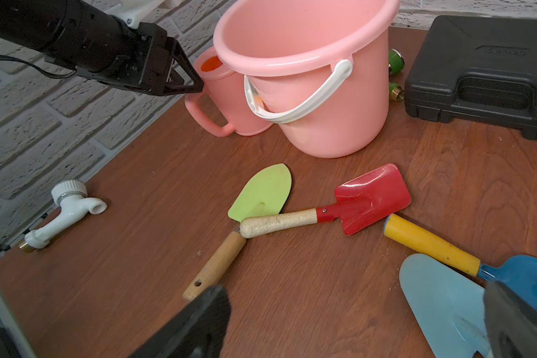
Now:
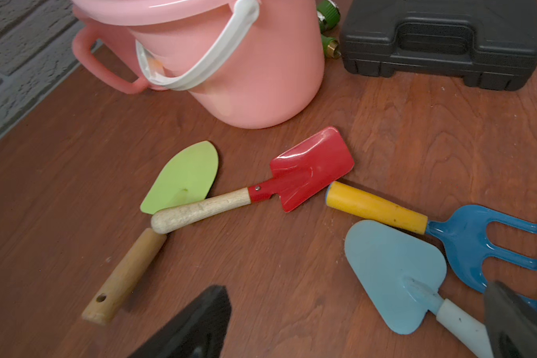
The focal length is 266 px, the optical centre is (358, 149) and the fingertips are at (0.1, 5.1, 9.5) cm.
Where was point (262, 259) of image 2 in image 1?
[322, 275]
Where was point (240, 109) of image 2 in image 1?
[313, 140]
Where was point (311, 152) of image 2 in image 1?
[372, 185]
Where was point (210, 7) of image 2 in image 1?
[315, 67]
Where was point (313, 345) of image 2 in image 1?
out of view
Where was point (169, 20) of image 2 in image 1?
[284, 74]
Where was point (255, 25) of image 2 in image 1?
[346, 80]
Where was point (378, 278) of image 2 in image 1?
[429, 311]
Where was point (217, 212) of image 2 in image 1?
[289, 227]
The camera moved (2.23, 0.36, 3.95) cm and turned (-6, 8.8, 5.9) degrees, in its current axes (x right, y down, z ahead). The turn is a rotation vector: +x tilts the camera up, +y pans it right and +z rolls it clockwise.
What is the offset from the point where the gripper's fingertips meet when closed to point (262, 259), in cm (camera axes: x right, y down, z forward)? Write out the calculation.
In image 1: (322, 275)
Lens distortion: small
With the camera's turn undone = (322, 275) rotated by (6, -8.8, -5.9) degrees = (294, 250)
Shift in x = 294 − 262 = 32 px
Pixels from centre = 294 − 358 = -64 px
Depth = (focal length × move right − pixels from centre × move ahead) / shift = (266 × 2.23 − (-64) × 3.95) / 32 = (593.18 − (-252.8)) / 32 = 845.98 / 32 = 26.4 cm
Right of the camera ≈ -9.6 cm
Down from the camera ≈ 10.2 cm
Offset = (right, down, depth) − fingertips = (-9.6, 10.2, 26.4) − (0.1, 5.1, 9.5) = (-9.7, 5.1, 16.9) cm
Between the fingers? no
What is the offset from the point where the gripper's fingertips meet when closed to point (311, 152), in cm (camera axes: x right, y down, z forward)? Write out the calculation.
In image 1: (372, 185)
Lens distortion: small
With the camera's turn undone = (372, 185) rotated by (6, -8.8, -5.9) degrees = (333, 157)
Shift in x = 333 − 311 = 22 px
Pixels from centre = 333 − 358 = -25 px
Depth = (focal length × move right − pixels from centre × move ahead) / shift = (266 × 2.23 − (-25) × 3.95) / 22 = (593.18 − (-98.75)) / 22 = 691.93 / 22 = 31.5 cm
Right of the camera = (x − centre x) × depth / focal length = (311 − 358) × 31.5 / 266 = -5.6 cm
Down from the camera = (y − centre y) × depth / focal length = (152 − 149) × 31.5 / 266 = 0.4 cm
Offset = (right, down, depth) − fingertips = (-5.6, 0.4, 31.5) − (0.1, 5.1, 9.5) = (-5.7, -4.7, 22.0) cm
Between the fingers? no
